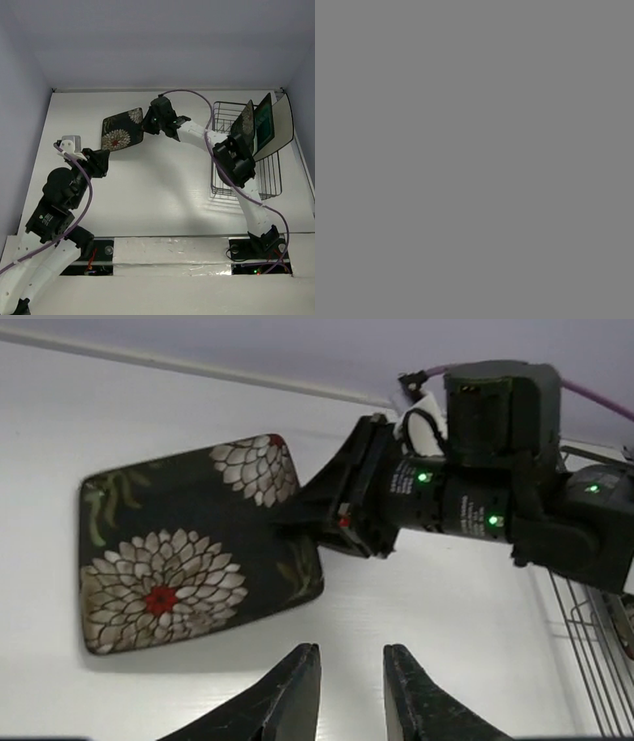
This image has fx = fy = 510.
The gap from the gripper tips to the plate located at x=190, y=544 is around 13 inches.
